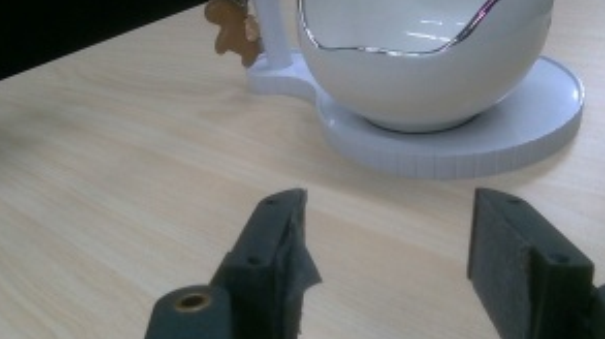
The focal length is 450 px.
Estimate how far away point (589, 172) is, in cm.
22.8
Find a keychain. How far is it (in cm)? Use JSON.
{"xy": [226, 13], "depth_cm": 33.9}
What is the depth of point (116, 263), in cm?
21.6
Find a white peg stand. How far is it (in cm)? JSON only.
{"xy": [527, 127], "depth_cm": 24.6}
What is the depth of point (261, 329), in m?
0.07
